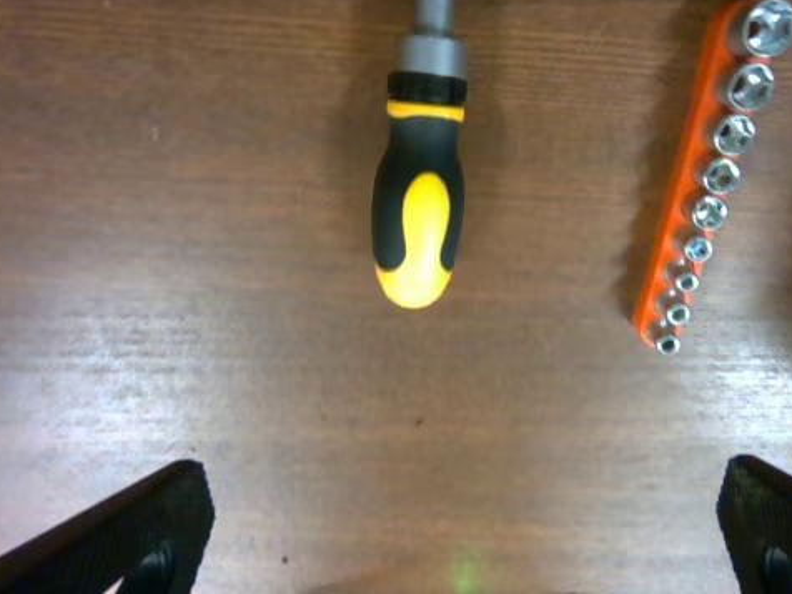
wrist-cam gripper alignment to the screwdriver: left: 1.4 cm, up: 2.7 cm
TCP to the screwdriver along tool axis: 9.0 cm
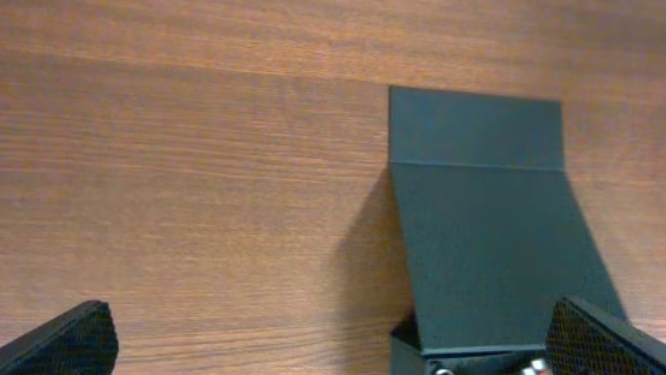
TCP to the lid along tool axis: 27.1 cm
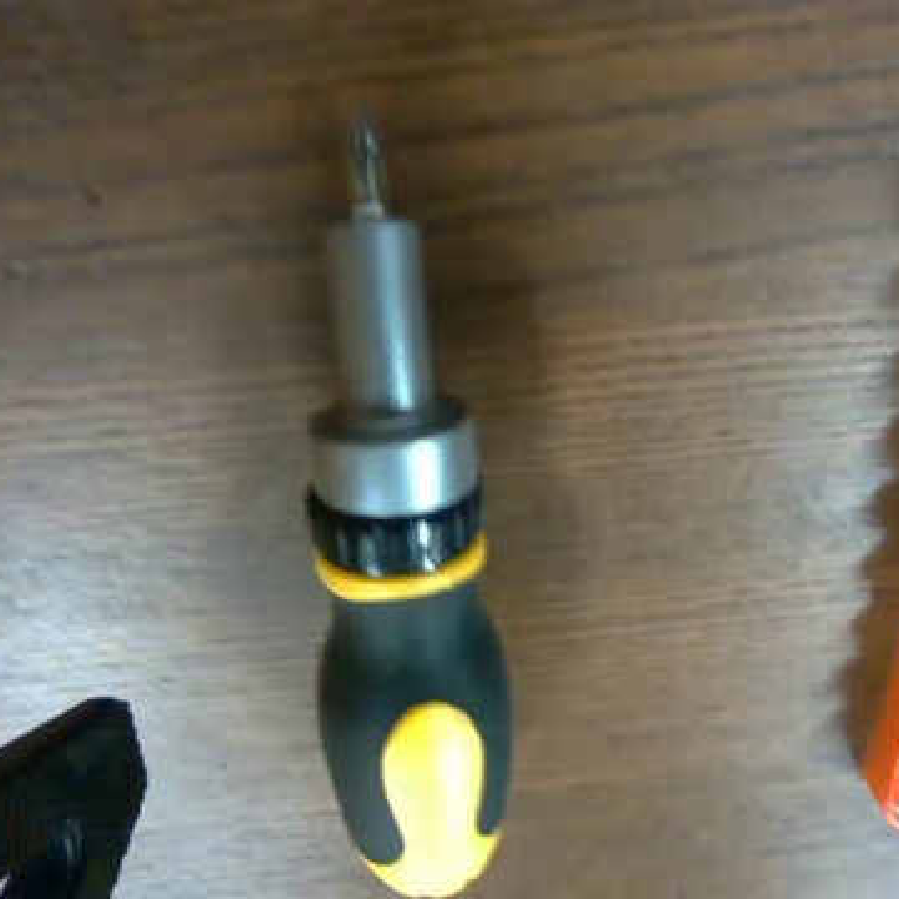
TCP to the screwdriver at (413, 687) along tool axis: 1.5 cm
